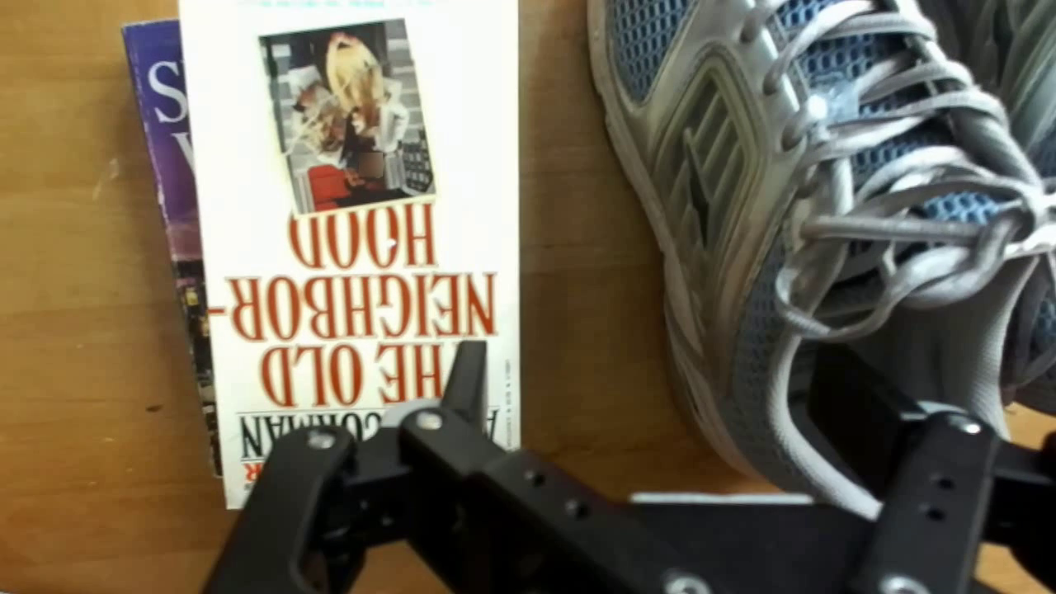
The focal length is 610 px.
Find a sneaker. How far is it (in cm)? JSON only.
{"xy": [834, 178], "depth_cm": 15.2}
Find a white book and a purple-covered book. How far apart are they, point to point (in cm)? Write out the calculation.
White book: at (353, 91), depth ≈ 19.6 cm
Purple-covered book: at (152, 38), depth ≈ 20.6 cm
Difference across the image ≈ 7.5 cm
Depth difference = 20.6 − 19.6 = 1.0 cm
Distance = √(difference across the image² + depth difference²) = √(7.5² + 1.0²) = 7.6 cm
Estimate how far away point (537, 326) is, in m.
0.262
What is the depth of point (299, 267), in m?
0.205
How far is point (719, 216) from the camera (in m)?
0.186
